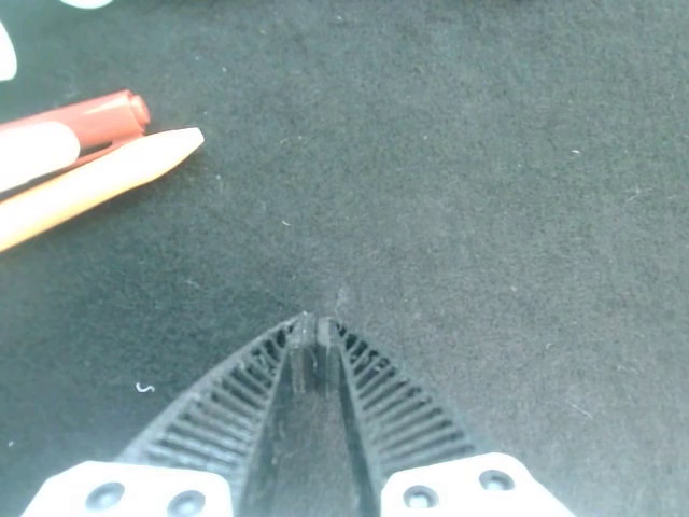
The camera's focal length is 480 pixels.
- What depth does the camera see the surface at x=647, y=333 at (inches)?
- Roughly 5.9 in.
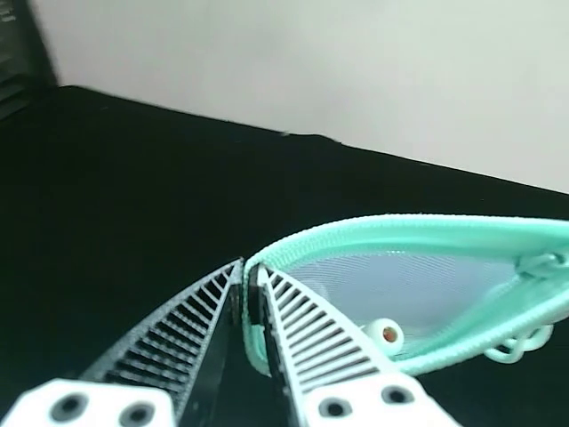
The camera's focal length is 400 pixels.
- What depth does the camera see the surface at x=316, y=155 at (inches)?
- Roughly 20.4 in.
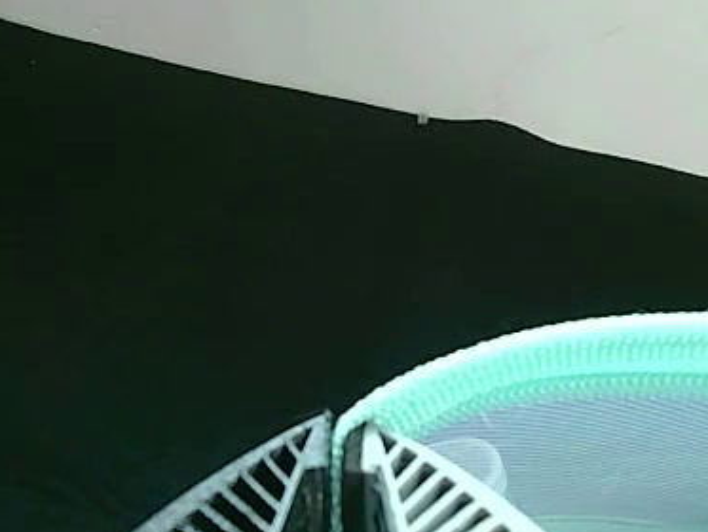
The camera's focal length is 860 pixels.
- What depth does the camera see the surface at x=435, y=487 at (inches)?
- Roughly 4.6 in.
